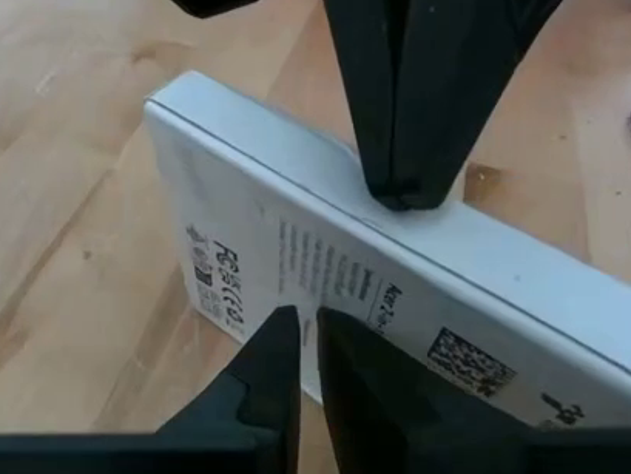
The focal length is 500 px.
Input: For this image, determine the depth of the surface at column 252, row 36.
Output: 26.9 centimeters
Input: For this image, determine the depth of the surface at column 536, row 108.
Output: 24.7 centimeters
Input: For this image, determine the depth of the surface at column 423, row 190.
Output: 8.5 centimeters
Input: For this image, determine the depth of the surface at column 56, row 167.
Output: 19.3 centimeters
